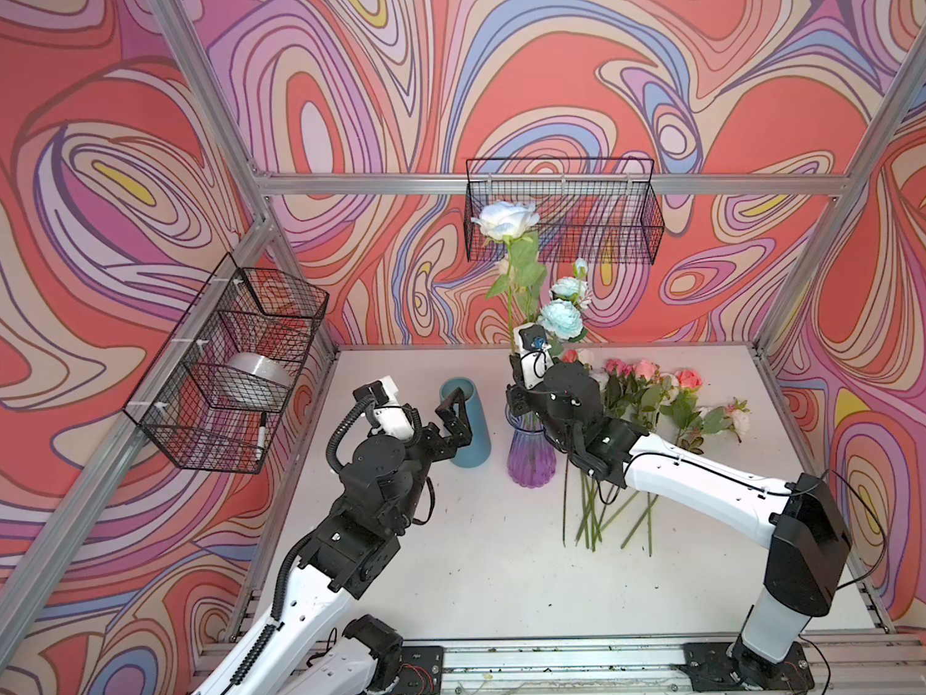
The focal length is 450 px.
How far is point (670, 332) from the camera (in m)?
1.273
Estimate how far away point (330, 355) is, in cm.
125.0
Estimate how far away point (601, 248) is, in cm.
106.3
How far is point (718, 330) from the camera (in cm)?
126.4
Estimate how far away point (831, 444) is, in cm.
100.9
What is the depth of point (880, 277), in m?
0.860
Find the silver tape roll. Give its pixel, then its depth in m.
(273, 370), 0.749 m
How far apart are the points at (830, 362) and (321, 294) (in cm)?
108.7
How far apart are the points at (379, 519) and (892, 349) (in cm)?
92.0
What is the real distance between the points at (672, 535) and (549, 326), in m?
0.493
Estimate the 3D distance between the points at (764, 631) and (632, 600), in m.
0.265
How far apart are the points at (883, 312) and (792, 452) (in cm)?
34.8
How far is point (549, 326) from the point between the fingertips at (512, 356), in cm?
8.1
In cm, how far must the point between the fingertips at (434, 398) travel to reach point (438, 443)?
10.7
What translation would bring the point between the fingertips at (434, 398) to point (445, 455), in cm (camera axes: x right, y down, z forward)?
2.9, 7.7, -7.1
